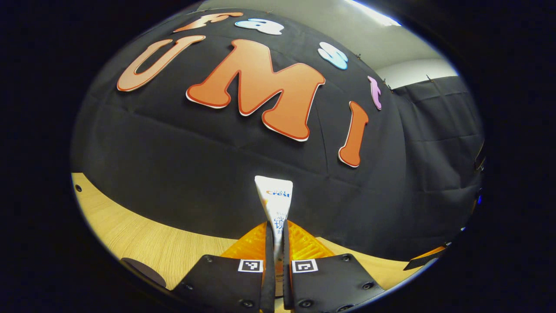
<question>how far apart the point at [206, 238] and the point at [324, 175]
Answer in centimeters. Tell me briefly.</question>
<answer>Around 46.6 centimeters.</answer>
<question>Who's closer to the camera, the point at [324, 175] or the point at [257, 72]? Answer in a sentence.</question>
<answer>I'd say the point at [257, 72].</answer>
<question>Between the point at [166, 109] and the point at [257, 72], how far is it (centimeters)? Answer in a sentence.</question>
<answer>I'd say 28.4 centimeters.</answer>
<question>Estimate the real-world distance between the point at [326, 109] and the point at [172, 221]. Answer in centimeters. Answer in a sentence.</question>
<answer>They're about 64.8 centimeters apart.</answer>
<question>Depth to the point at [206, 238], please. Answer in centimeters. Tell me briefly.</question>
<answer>Estimated at 31.5 centimeters.</answer>
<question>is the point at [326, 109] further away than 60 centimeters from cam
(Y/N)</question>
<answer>N</answer>
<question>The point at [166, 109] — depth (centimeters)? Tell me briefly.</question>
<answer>Close to 24.3 centimeters.</answer>
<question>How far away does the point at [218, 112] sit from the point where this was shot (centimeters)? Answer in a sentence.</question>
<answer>I'd say 30.8 centimeters.</answer>
